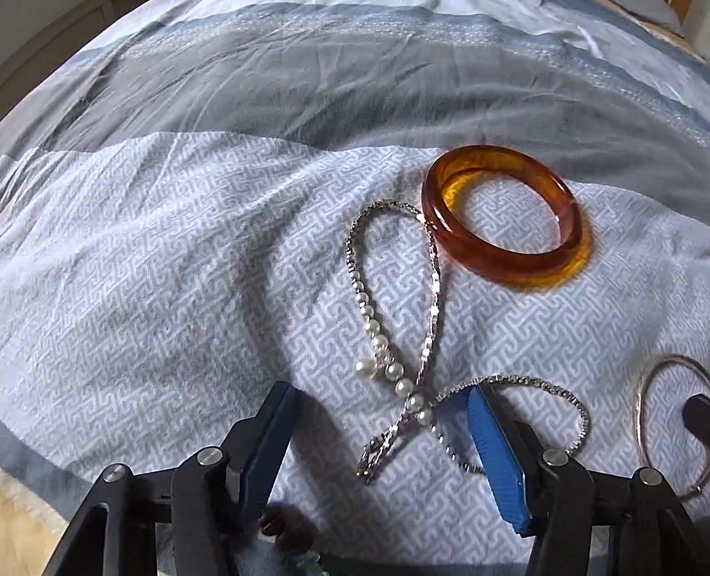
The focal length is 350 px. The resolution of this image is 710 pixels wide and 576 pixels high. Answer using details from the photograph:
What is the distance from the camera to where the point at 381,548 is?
0.276 ft

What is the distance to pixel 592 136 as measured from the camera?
170 millimetres

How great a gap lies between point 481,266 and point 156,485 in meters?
0.128

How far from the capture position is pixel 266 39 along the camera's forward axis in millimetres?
231

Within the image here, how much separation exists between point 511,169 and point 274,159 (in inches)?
4.56

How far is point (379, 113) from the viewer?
17.4cm

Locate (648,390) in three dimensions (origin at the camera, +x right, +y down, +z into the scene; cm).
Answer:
(11.8, 4.1, 9.8)

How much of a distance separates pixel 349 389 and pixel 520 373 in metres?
0.059

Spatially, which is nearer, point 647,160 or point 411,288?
point 411,288

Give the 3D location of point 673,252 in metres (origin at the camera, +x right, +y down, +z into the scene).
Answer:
(0.175, -0.022, 0.130)

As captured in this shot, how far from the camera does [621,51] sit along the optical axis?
303 mm

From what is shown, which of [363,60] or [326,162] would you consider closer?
[326,162]

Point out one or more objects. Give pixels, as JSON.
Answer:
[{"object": "necklace", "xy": [408, 343]}, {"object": "amber bangle", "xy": [506, 224]}]

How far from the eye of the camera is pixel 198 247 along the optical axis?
0.128m

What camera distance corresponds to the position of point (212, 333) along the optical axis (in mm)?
113

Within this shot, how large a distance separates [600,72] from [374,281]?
345mm

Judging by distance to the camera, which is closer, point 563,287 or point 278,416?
point 278,416

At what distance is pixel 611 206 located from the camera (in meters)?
0.143
